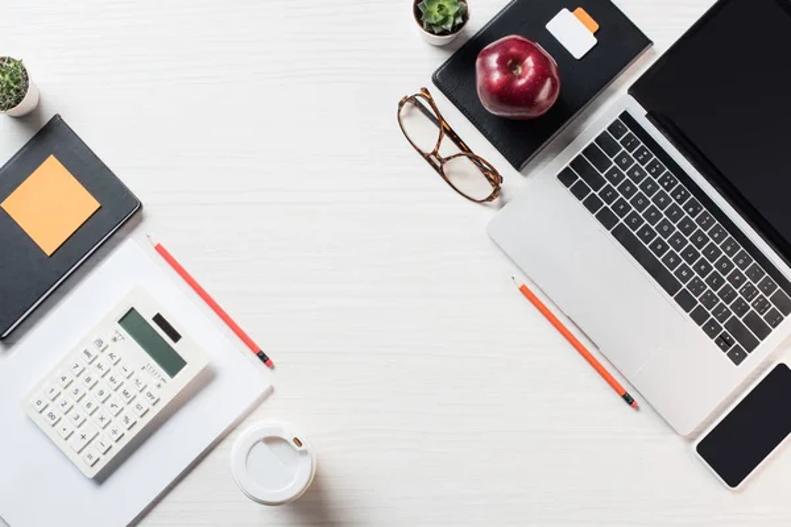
Measure the straight-line distance from the red apple @ (517, 78) to the eyeglasses @ (450, 166). (Unit: metres)
0.13
How wide does the hand have to open to take the red apple @ (517, 78), in metres?
0.08
What's the span of the orange pencil @ (211, 302) along its longest direction, in metres?
0.19
Give me a length estimate for the white calculator @ (115, 384). (Unit: metres)
0.17
0.1m of clearance, enough for the white plastic cup lid @ (272, 464)?
Yep
